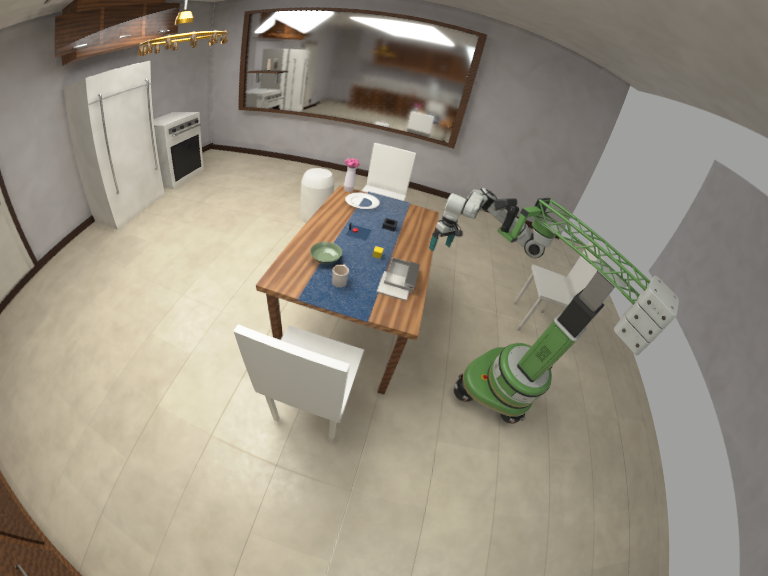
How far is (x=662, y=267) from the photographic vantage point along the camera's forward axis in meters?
4.10

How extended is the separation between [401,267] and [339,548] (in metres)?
1.65

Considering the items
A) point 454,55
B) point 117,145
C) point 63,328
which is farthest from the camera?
point 454,55

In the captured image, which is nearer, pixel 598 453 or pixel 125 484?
pixel 125 484

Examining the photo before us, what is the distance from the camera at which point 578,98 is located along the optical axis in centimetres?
288.8

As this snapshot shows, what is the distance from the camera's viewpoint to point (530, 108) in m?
3.21

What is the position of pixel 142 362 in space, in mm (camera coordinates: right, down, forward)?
(-1757, 542, 1633)

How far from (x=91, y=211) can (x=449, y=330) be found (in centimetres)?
454.6

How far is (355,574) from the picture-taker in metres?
1.06

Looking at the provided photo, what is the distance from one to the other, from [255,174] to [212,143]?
5.800ft

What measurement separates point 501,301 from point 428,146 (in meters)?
2.51

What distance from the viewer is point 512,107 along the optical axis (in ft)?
10.76

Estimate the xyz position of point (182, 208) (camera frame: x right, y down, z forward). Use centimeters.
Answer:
(-248.9, -98.2, 302.7)

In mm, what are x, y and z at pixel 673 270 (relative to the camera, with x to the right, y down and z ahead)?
(5487, -332, 3772)

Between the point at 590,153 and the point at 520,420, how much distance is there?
382.5 cm

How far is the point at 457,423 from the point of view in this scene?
1846mm

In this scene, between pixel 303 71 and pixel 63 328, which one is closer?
pixel 63 328

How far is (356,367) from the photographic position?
149.4 cm

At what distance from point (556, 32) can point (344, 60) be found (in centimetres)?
273.9

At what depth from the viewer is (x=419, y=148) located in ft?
13.16

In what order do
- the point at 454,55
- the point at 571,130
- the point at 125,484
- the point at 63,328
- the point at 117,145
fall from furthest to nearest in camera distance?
the point at 571,130 → the point at 454,55 → the point at 117,145 → the point at 63,328 → the point at 125,484

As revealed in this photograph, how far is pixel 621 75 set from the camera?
2314mm

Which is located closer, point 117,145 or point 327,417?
point 327,417
